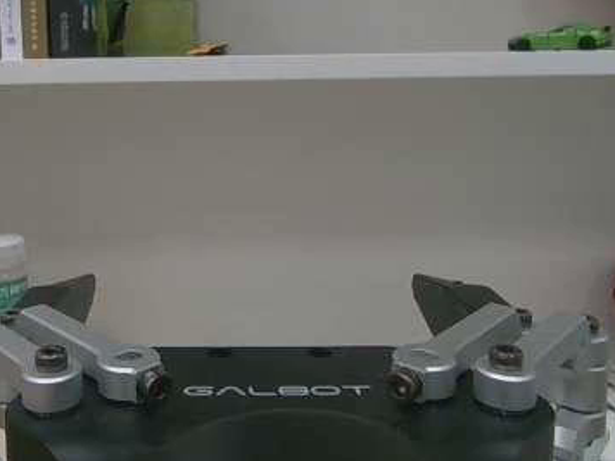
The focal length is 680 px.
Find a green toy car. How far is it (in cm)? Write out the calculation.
Position in the image: (560, 37)
Edges: (512, 38), (612, 38)
Apparent size = 612 - 512 = 100 px
Actual size ≈ 7.5 cm
Distance = focal length × actual size / apparent size = 680 × 7.5 / 100 = 51.0 cm
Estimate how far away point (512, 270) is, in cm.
76.7
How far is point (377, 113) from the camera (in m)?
0.745
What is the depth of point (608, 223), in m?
0.765
